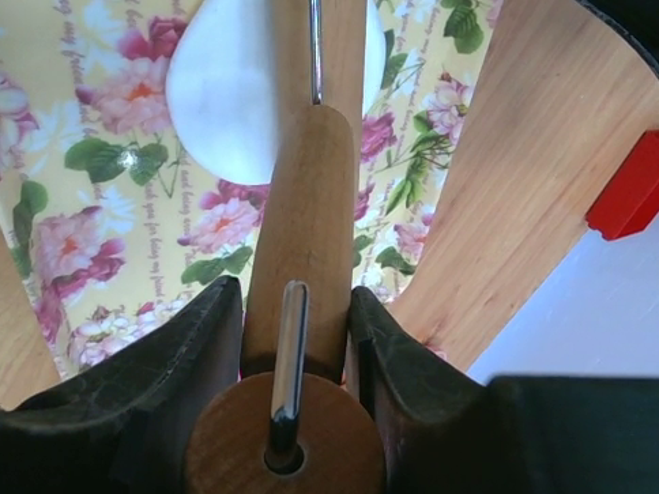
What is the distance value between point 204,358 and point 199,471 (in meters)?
0.02

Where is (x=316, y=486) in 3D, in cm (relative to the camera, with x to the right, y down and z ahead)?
(-0.2, 3.2, 7.9)

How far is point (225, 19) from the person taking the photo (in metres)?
0.19

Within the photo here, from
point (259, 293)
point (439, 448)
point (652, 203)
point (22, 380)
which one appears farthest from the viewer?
point (652, 203)

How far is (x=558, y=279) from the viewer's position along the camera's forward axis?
2.039 ft

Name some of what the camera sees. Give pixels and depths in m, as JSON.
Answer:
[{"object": "dough", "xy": [218, 86], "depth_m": 0.210}]

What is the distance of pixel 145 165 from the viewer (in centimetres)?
21.8

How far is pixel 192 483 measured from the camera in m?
0.08

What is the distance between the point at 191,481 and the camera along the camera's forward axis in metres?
0.08

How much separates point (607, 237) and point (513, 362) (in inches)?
7.25

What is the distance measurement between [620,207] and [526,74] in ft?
0.82

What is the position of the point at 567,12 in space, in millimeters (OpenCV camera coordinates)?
(129, -128, 314)

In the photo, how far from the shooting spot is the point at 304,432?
0.276ft

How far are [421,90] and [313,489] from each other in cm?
23.6

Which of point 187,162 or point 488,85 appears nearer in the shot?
point 187,162

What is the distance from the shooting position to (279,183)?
0.517ft

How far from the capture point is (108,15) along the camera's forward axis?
0.566ft

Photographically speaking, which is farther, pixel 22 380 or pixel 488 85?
pixel 488 85
